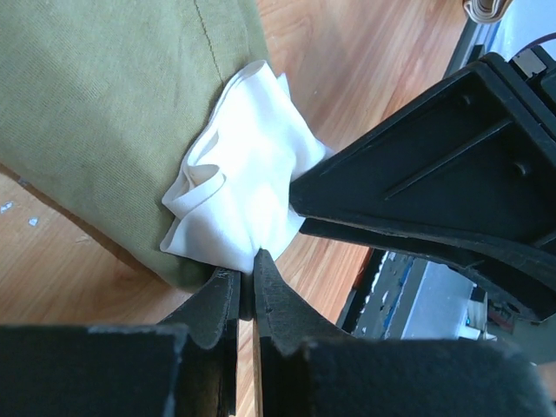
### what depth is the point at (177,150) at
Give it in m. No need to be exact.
0.12m.

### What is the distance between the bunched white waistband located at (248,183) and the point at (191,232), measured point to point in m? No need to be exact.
0.03m.

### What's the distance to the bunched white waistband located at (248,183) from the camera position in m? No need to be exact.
0.14m.

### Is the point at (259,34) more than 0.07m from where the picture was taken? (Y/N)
Y.

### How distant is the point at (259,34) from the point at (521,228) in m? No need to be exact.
0.12m.

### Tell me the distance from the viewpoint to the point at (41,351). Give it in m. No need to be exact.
0.03m.

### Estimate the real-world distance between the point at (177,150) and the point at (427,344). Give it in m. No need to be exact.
0.11m.

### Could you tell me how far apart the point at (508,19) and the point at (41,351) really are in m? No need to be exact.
0.74m.

